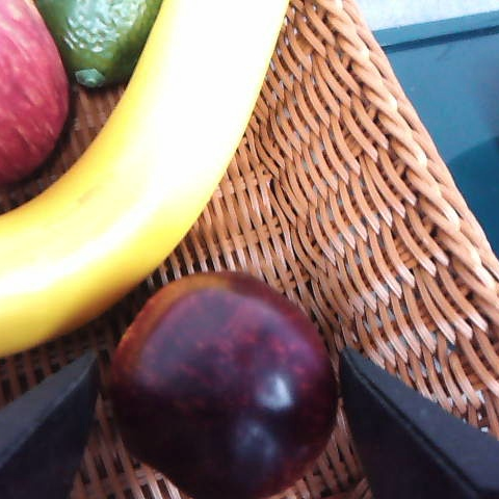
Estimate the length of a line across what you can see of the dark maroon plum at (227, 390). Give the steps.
Physical size: about 5.5 cm
Opposite edges: (134, 320), (317, 457)
Apparent size = sqrt((317 - 134)^2 + (457 - 320)^2) = 229 px
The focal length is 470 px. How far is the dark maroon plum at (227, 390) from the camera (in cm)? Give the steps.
Distance = focal length * physical size / apparent size = 470 * 5.5 / 229 = 11.3 cm
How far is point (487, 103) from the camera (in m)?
0.234
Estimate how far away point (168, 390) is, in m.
0.107
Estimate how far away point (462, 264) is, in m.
0.134
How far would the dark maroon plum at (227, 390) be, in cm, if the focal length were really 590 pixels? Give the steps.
Distance = focal length * physical size / apparent size = 590 * 5.5 / 229 = 14.2 cm
